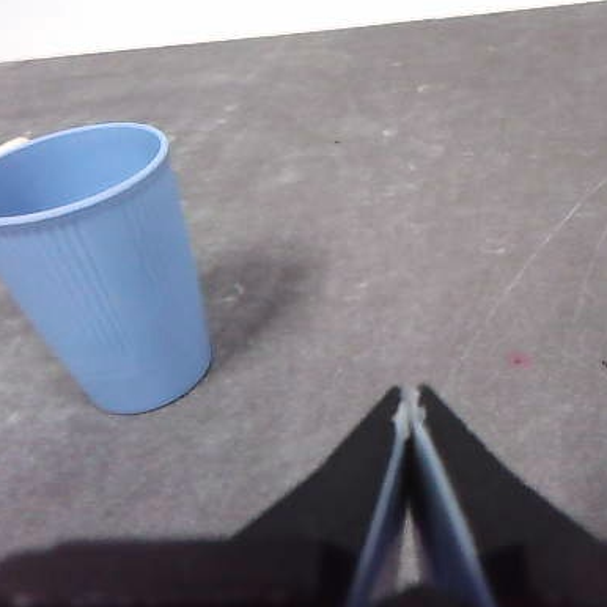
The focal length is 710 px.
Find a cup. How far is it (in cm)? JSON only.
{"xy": [71, 214], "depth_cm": 24.9}
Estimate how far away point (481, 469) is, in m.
0.097
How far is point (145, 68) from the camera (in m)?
0.720
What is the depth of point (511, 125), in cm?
50.2
